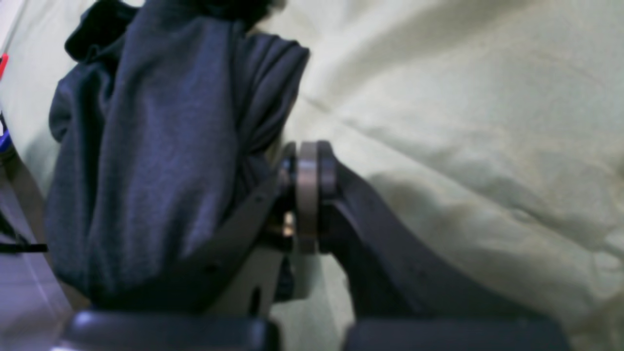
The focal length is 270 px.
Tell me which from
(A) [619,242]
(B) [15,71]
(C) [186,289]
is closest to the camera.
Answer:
(C) [186,289]

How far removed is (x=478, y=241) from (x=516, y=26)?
106 millimetres

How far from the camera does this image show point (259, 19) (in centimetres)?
18.9

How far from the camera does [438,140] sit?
5.30 inches

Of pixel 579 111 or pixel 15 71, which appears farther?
pixel 15 71

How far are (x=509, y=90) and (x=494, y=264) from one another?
0.082m

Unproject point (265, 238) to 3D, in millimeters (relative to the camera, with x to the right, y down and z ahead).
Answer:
(-13, 17, 73)

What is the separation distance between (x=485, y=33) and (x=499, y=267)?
11.3cm

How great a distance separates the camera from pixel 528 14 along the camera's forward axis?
5.01 inches

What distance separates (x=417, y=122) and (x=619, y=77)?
0.272 feet

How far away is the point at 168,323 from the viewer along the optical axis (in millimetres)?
37

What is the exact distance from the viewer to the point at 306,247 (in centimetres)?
9.6

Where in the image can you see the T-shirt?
(147,157)

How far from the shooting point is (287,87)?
6.73 inches

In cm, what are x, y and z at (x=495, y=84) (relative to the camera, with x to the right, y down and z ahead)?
(8.9, -4.4, 12.9)

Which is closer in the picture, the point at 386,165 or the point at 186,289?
the point at 186,289

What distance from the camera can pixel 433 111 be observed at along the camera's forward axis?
0.138 meters

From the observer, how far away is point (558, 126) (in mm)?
117
